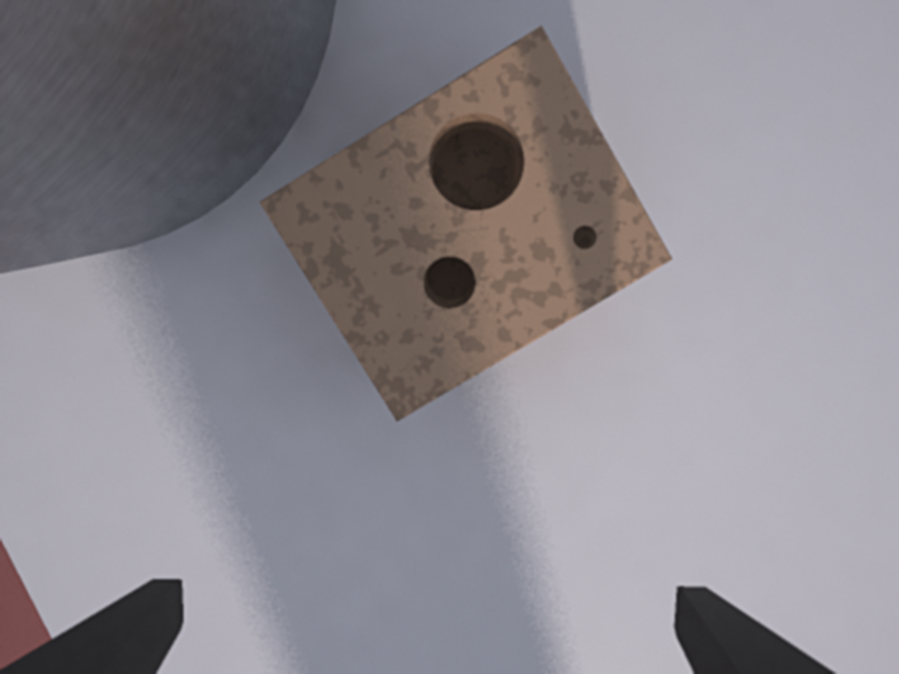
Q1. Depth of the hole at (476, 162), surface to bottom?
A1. Approx. 2.8 centimeters.

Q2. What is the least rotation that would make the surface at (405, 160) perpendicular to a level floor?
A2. Approx. 90°.

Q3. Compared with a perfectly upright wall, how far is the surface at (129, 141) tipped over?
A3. Approx. 2°.

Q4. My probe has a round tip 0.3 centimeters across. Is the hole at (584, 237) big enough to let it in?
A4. Yes.

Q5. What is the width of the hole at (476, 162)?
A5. Approx. 1.9 centimeters.

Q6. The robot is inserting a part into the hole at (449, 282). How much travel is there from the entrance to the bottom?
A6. Approx. 2.0 centimeters.

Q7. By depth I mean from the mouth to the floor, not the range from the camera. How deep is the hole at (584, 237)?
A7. Approx. 0.6 centimeters.

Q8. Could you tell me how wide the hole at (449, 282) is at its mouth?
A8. Approx. 1.1 centimeters.

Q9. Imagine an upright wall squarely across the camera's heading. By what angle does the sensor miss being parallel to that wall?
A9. Approx. 82°.

